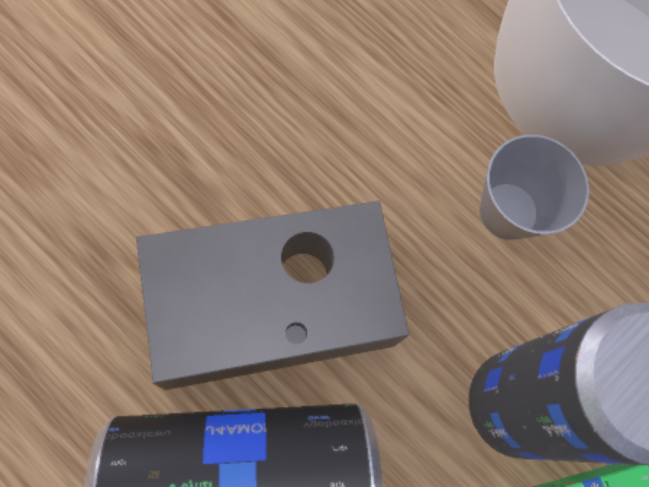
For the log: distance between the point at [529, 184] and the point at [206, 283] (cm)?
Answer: 18.2 cm
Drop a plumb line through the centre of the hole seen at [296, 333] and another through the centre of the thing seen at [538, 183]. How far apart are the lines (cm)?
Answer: 13.8 cm
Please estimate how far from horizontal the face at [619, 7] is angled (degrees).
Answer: 1°
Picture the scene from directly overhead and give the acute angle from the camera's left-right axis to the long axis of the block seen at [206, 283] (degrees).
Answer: 11°
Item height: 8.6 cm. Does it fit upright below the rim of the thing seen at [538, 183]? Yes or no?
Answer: no
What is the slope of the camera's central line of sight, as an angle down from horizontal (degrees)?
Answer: 73°
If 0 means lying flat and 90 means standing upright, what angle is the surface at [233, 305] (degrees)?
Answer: 0°
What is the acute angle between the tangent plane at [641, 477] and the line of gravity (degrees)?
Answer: 90°
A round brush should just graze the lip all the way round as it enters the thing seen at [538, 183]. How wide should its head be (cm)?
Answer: 5.0 cm
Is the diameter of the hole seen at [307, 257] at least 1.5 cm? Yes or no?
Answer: yes
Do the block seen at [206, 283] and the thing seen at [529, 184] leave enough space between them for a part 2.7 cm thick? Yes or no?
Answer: yes
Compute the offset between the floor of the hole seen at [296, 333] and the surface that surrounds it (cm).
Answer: 1.0 cm
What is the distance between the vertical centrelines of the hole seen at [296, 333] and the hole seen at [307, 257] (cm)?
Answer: 3.5 cm
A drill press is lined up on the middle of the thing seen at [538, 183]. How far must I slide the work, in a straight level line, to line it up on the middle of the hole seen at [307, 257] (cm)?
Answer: 11.8 cm
